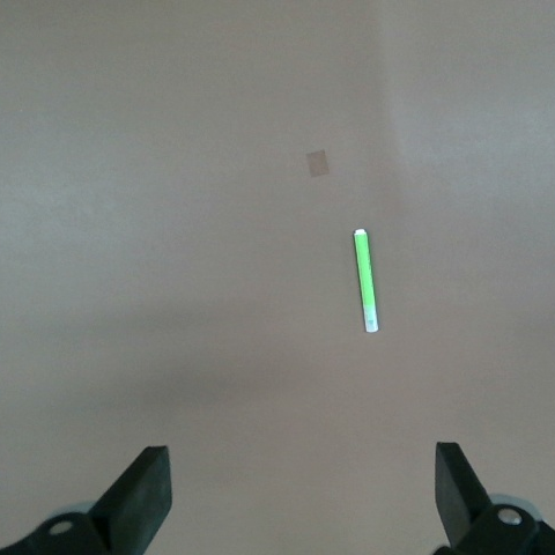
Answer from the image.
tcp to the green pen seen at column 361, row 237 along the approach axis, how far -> 411 millimetres
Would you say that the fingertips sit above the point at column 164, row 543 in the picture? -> yes
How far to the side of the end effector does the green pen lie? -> right: 45 millimetres
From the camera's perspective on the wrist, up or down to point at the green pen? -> up
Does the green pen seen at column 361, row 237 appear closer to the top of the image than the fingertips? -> yes
